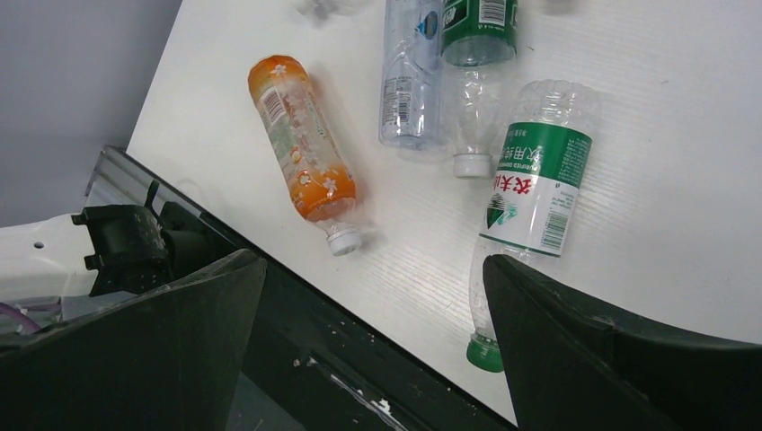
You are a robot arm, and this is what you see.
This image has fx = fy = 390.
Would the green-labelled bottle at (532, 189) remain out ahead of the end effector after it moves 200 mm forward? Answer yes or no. no
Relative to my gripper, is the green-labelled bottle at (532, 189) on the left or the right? right
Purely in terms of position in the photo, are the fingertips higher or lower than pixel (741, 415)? higher
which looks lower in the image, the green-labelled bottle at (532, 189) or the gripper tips the gripper tips
